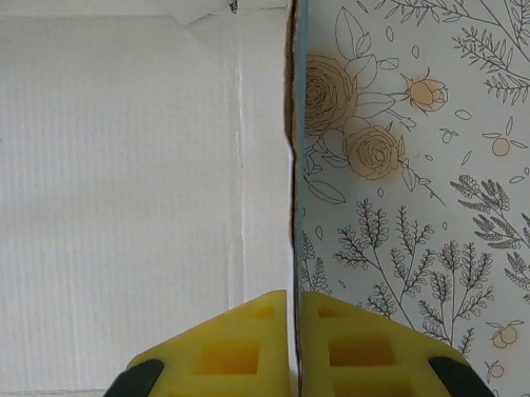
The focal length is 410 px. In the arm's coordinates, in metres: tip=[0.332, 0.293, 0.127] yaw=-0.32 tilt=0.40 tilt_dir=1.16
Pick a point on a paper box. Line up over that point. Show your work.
Paper box: pixel (119, 155)
Where the gripper would land: (282, 218)
Error right in the picture ≈ -0.079 m
Error up in the picture ≈ 0.033 m
Picture right, in the arm's axes = (cos(yaw), sin(yaw)) = (cos(-0.32), sin(-0.32)) = (0.949, -0.315)
Picture up, in the arm's axes = (-sin(yaw), cos(yaw)) = (0.315, 0.949)
Move = error right · picture right + error up · picture up = -0.079 · (0.949, -0.315) + 0.033 · (0.315, 0.949) = (-0.065, 0.056) m
Goal = tip + move = (0.332, 0.293) + (-0.065, 0.056) = (0.267, 0.349) m
Length of the move = √((-0.065)² + 0.056²) = 0.086 m
Lined up to begin with (within 0.02 m)? 0.086 ≥ 0.02, so no
